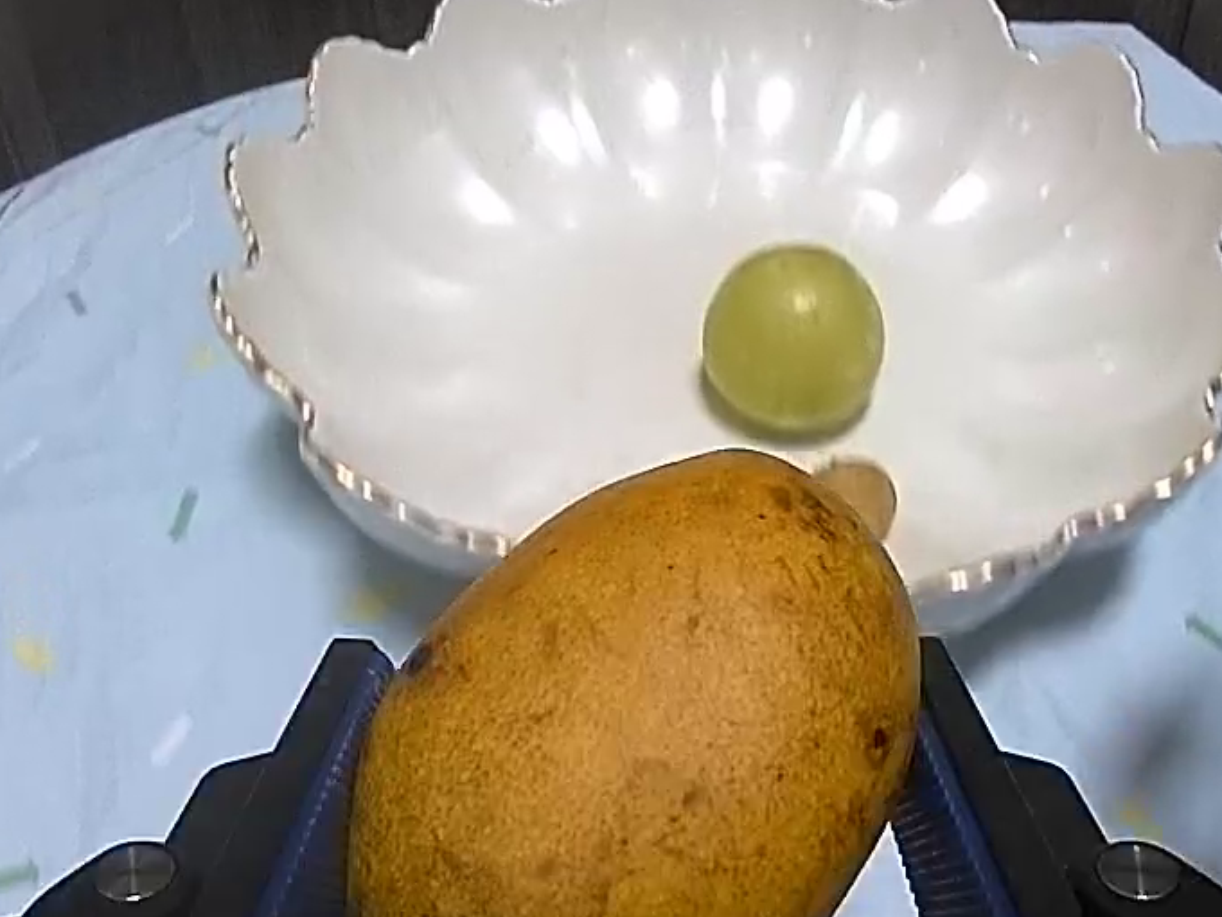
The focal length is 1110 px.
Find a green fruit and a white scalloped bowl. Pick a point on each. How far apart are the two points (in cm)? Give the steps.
Green fruit: pixel (789, 320), depth: about 27.4 cm
White scalloped bowl: pixel (489, 240), depth: about 35.2 cm
Gap across the image: about 9.0 cm
Depth gap = 35.2 - 27.4 = 7.8 cm
Straight-line distance = sqrt(gap across the image^2 + depth gap^2) = sqrt(9.0^2 + 7.8^2) = 11.9 cm
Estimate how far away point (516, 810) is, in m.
0.086
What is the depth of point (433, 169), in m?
0.347
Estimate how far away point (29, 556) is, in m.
0.269
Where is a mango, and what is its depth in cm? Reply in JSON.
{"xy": [629, 775], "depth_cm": 8.7}
